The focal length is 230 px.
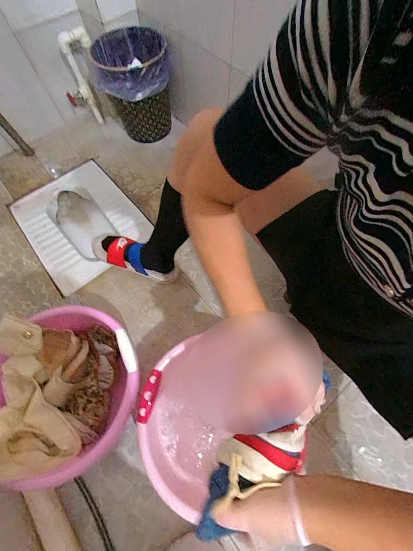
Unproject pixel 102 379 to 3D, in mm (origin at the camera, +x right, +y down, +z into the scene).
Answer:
(-255, 255, 567)

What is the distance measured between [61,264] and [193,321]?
1.602ft

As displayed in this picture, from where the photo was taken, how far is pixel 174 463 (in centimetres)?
48.9

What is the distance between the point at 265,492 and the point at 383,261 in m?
0.271

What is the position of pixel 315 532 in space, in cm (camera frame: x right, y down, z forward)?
(10.3, 24.2, 21.8)

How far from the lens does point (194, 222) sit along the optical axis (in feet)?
1.049

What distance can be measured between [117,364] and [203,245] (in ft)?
1.496

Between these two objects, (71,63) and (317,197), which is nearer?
(317,197)

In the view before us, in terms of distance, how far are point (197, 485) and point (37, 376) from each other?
40.8 centimetres

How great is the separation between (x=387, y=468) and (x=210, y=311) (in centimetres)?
56.9

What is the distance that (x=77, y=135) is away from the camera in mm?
923

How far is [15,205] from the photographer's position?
34.04 inches

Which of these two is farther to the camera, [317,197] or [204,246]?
[317,197]

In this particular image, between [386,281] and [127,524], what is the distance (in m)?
0.714

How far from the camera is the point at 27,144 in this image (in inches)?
36.20

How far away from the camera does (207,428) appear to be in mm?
523

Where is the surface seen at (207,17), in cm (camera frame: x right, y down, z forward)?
(0.1, -69.4, 62.4)

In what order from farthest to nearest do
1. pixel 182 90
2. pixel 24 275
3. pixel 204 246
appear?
1. pixel 182 90
2. pixel 24 275
3. pixel 204 246

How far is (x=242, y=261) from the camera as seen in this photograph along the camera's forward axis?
32.1 cm

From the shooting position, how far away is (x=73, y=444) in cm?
51.1

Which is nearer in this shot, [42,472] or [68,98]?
[42,472]

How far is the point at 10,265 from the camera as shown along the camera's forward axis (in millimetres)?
774

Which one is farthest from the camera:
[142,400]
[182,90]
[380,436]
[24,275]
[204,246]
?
[182,90]
